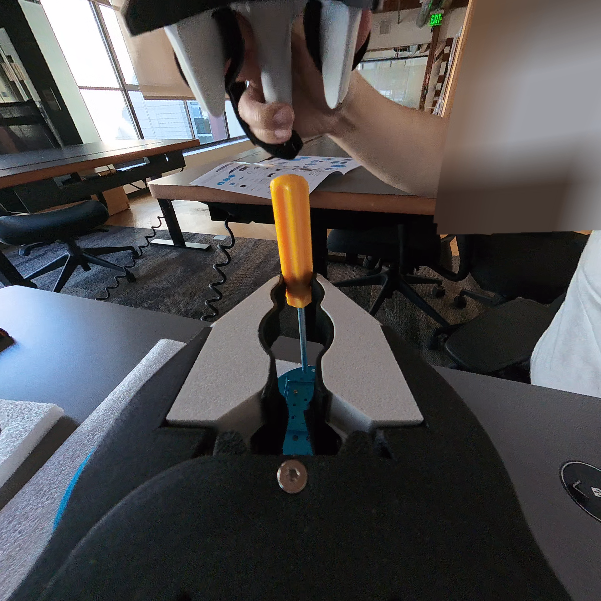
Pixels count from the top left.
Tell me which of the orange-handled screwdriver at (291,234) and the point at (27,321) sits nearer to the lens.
The orange-handled screwdriver at (291,234)
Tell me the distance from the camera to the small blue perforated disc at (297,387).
212 mm
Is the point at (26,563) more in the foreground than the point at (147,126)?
Yep
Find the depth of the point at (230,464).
52 mm
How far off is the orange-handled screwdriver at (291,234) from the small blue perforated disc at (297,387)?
142 mm
